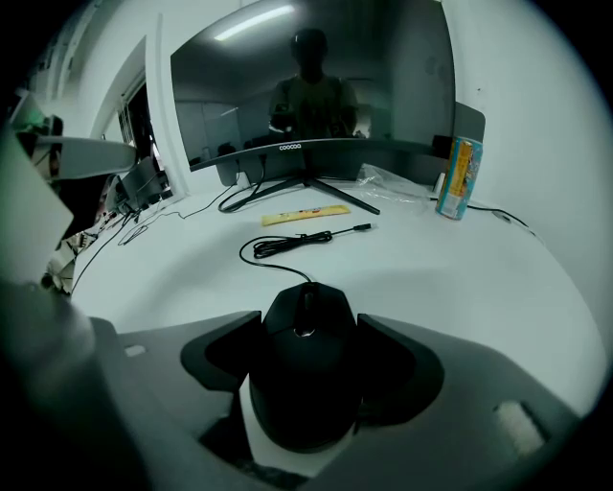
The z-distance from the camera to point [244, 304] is 12.5cm.
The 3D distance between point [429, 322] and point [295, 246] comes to 16.2cm.
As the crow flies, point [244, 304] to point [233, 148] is 32.0cm.
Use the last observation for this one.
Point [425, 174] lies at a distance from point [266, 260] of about 42.8cm.
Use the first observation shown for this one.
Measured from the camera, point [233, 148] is 26.7cm away.
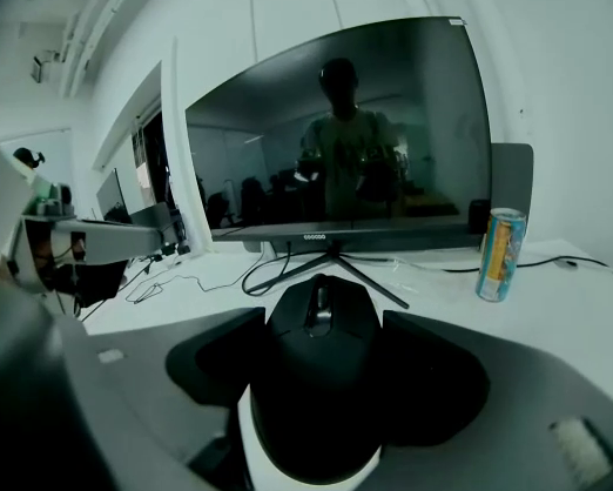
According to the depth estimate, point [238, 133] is 30.3cm from the camera.
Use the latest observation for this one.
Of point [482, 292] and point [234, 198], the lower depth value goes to point [482, 292].
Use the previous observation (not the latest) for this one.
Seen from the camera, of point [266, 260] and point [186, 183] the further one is point [186, 183].
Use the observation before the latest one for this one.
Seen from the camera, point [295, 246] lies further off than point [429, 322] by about 8.9cm.
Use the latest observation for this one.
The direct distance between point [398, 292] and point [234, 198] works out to 38.8cm.
